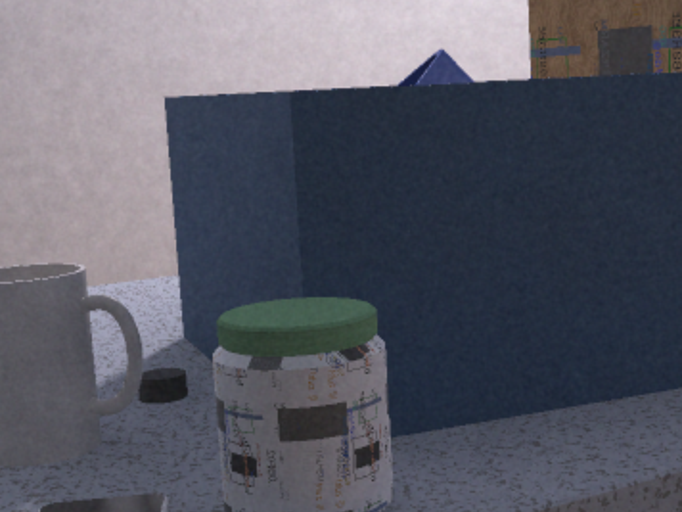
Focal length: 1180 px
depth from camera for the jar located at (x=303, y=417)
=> 58.0cm
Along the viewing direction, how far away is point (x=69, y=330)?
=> 75.0cm
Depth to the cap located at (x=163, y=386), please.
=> 87.4cm
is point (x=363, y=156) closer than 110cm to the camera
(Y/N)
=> Y
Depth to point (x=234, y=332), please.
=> 59.1cm
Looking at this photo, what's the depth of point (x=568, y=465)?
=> 67.5cm
